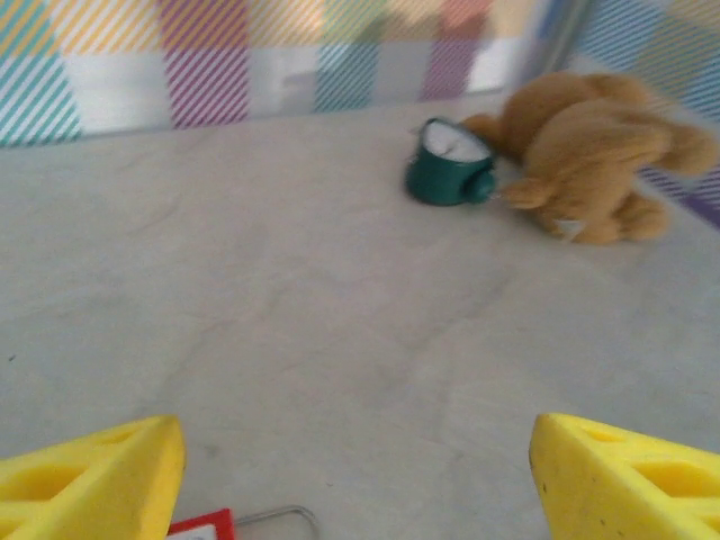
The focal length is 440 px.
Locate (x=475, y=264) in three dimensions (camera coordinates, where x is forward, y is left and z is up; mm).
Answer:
(408, -112, 6)

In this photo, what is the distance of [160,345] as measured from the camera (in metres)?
0.296

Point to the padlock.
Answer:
(203, 525)

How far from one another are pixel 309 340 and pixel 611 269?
0.318 meters

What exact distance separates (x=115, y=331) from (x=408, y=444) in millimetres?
209

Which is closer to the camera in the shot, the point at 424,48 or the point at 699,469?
the point at 699,469

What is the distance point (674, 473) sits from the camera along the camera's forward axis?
7.1cm

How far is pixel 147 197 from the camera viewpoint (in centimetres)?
39.5

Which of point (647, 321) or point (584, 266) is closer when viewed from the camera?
point (647, 321)

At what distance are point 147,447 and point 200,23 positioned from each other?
463 millimetres

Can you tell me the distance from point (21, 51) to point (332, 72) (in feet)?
1.028

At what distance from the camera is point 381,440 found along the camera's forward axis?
0.909ft

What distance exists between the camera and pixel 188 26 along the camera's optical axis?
1.404 feet

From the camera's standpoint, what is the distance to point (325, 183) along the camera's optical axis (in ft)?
1.497

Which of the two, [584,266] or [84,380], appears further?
[584,266]

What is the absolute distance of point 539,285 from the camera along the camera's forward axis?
1.327 ft

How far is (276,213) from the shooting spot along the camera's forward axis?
41.1cm

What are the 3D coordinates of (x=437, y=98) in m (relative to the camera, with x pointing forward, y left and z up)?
(0.666, -0.126, 0.262)
